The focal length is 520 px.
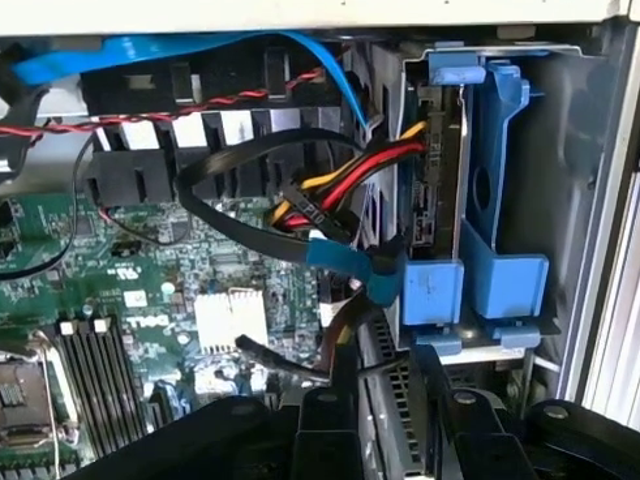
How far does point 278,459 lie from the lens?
0.100 meters

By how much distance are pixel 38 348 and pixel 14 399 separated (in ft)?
0.167

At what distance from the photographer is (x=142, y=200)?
9.37 inches

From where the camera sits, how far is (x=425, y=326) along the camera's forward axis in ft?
0.671

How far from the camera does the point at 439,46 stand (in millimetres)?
160

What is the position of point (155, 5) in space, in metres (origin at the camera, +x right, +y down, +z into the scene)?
(-0.043, -0.061, 0.133)

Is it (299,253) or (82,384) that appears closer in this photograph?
(299,253)

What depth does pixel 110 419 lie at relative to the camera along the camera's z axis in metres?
0.384

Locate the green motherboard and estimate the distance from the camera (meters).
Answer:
(150, 277), 0.339 meters

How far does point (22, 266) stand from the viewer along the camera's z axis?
33.0cm

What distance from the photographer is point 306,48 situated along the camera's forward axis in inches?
7.96

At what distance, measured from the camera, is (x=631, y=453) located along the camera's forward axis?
87mm

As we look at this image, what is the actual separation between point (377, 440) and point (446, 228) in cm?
15.6

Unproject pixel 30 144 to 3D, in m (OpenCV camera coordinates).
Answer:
(-0.105, -0.035, 0.189)

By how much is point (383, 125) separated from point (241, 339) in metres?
0.167

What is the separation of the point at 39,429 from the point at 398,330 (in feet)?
1.025

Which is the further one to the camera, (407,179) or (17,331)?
(17,331)

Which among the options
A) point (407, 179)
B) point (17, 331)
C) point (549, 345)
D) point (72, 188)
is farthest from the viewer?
point (17, 331)
